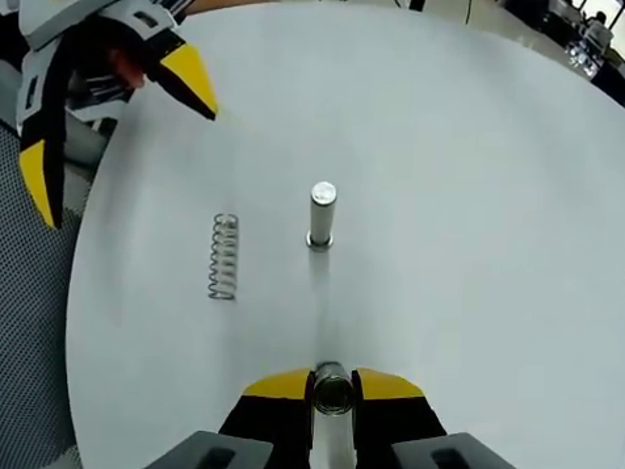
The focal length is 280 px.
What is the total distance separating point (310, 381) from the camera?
9.7cm

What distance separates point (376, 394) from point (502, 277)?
143 millimetres

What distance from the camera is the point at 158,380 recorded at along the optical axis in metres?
0.136

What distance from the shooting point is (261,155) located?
0.655 ft

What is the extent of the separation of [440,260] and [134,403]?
0.739ft

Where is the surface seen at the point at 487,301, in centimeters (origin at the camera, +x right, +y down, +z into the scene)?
(11.8, 4.4, 15.7)

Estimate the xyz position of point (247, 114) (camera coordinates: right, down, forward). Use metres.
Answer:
(-0.056, -0.102, 0.218)

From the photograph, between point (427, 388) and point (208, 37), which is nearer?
point (427, 388)

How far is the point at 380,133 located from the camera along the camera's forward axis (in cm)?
21.1

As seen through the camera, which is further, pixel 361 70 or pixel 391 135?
pixel 361 70

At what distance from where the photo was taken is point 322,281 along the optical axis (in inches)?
6.42

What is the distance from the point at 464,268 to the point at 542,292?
8.1 cm

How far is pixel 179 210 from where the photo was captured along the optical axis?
182 millimetres

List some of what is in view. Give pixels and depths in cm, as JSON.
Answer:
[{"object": "bare metal pin", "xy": [321, 213], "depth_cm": 12.8}, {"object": "loose spring", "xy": [222, 255], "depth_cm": 16.8}]

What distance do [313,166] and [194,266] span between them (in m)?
0.106

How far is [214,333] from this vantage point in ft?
0.492

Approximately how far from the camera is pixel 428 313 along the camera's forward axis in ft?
0.508

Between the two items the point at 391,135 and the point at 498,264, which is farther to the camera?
the point at 391,135
